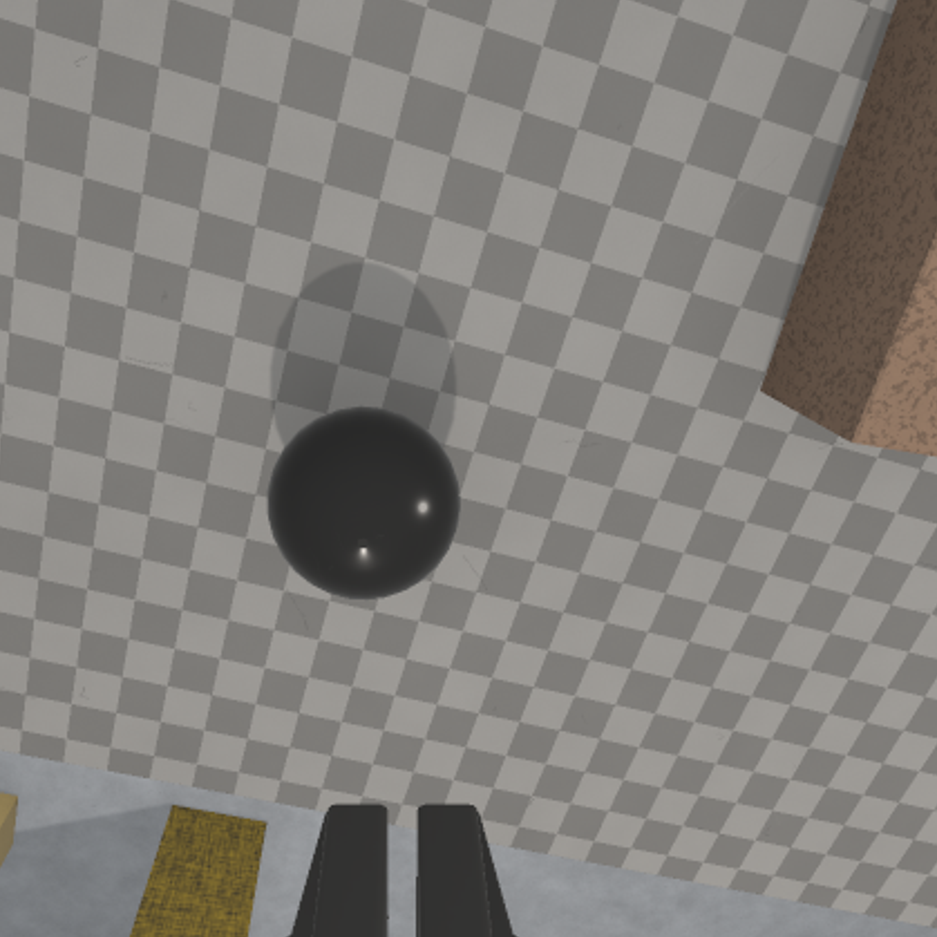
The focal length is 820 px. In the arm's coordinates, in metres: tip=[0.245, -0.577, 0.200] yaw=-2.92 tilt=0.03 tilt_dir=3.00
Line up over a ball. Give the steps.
Ball: pixel (363, 502)
Where the gripper would land: (388, 506)
Gap right in the image: about -0.006 m
Gap up in the image: about 0.001 m
Image right, in the arm's axes = (cos(yaw), sin(yaw)) = (cos(-2.92), sin(-2.92)) = (-0.976, -0.220)
Image up, in the arm's axes = (-sin(yaw), cos(yaw)) = (0.220, -0.976)
Move = gap right * image right + gap up * image up = -0.006 * (-0.976, -0.220) + 0.001 * (0.220, -0.976) = (0.006, 0.000) m
New position = tip + move = (0.245, -0.577) + (0.006, 0.000) = (0.251, -0.577) m
Distance to move = sqrt(0.006^2 + 0.000^2) = 0.006 m
Lined up already (within 0.02 m)? 0.006 < 0.02, so yes
